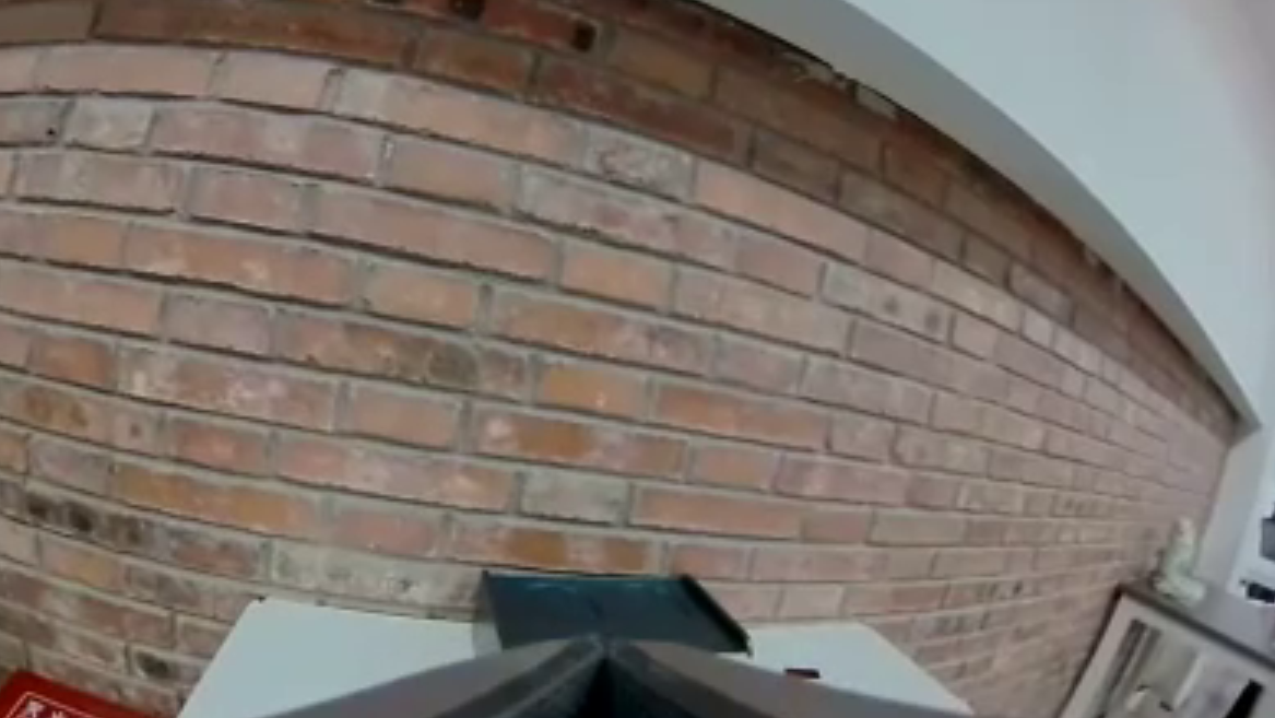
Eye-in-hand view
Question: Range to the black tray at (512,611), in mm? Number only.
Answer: 435

